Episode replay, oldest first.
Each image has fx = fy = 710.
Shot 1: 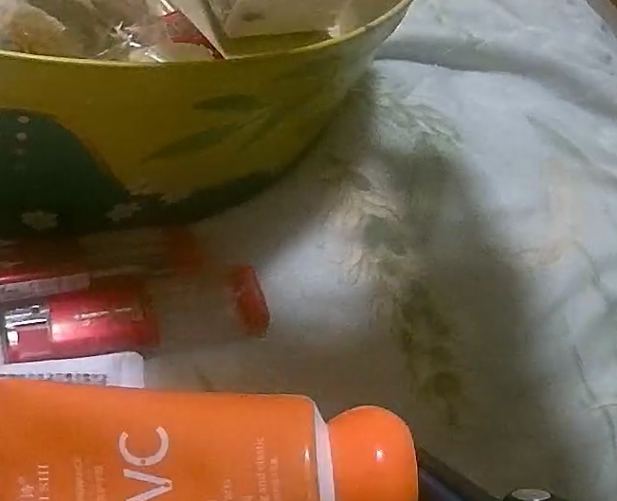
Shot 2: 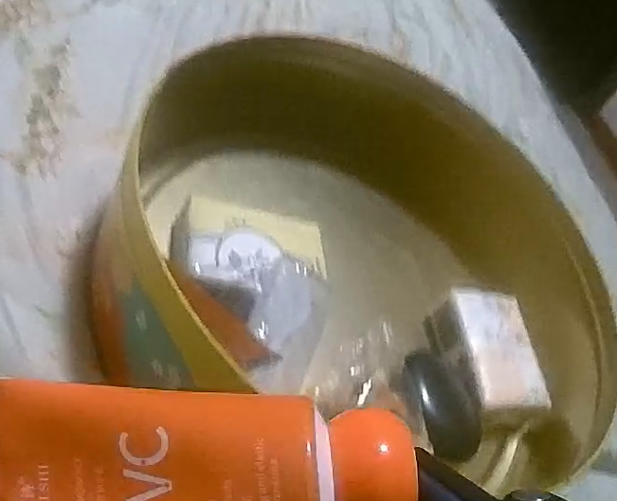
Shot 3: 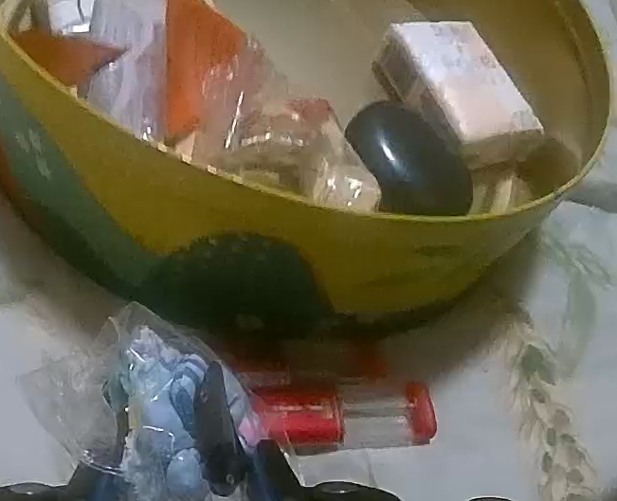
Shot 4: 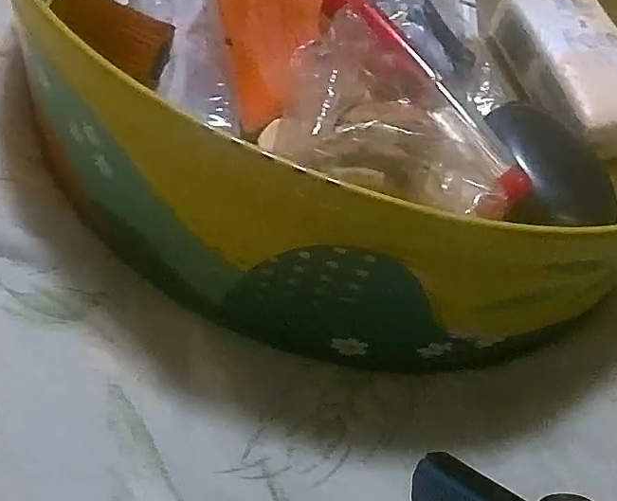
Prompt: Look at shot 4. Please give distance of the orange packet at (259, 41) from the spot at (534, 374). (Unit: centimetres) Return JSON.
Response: {"estimate_cm": 13.5}

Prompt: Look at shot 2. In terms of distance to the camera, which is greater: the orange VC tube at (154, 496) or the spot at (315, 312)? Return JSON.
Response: {"estimate": "spot at (315, 312)"}

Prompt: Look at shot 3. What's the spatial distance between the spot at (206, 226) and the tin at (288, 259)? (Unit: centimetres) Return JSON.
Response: {"estimate_cm": 2.6}

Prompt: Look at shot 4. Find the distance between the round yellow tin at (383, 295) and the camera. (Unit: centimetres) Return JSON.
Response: {"estimate_cm": 17.7}

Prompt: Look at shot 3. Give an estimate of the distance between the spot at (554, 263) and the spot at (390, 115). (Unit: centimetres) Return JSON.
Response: {"estimate_cm": 10.4}

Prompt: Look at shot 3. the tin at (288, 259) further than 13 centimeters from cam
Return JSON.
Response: {"estimate": true}

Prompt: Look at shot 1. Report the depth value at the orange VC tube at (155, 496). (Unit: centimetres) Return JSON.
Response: {"estimate_cm": 12.6}

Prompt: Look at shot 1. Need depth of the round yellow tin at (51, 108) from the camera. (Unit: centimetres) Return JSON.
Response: {"estimate_cm": 15.9}

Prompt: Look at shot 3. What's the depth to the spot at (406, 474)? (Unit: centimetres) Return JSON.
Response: {"estimate_cm": 24.0}

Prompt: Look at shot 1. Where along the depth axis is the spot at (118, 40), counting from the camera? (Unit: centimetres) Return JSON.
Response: {"estimate_cm": 18.3}

